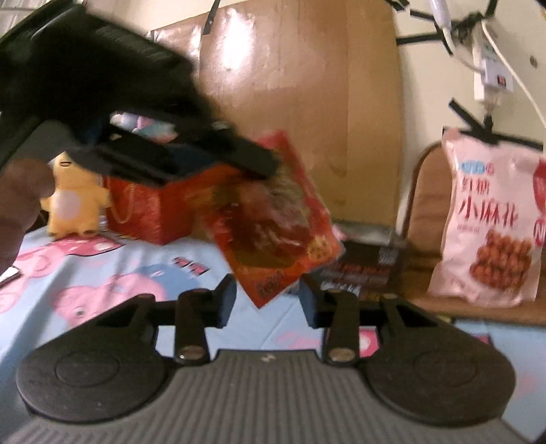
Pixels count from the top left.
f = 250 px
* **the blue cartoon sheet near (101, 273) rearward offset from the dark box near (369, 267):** 4.2 cm.
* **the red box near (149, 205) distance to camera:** 45.7 cm.
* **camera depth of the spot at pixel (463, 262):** 26.3 cm.
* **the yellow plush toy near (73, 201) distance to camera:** 42.5 cm.
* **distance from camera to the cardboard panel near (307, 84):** 38.5 cm.
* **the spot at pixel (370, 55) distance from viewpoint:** 32.7 cm.
